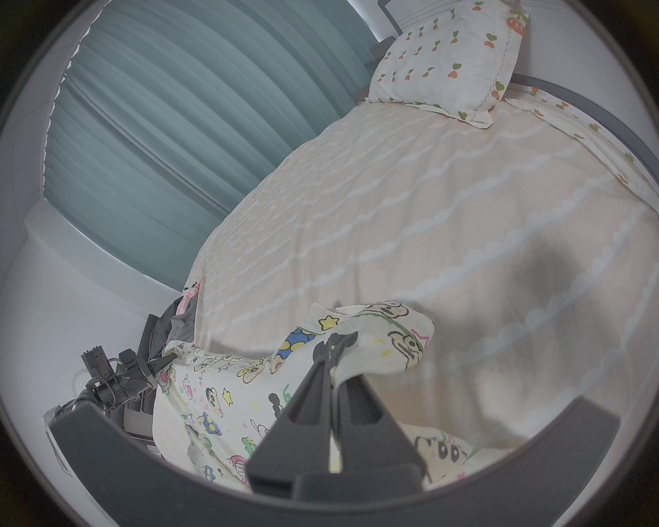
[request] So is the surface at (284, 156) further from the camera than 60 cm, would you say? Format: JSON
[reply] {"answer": true}
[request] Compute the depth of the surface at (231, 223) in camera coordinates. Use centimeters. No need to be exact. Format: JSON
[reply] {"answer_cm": 92}
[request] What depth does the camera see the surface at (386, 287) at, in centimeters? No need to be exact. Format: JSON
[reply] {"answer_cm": 20}
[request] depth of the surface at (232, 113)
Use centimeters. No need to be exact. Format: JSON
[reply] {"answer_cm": 86}
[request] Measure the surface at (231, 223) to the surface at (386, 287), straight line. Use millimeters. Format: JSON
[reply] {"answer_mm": 992}
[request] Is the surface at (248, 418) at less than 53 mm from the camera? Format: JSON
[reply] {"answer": false}
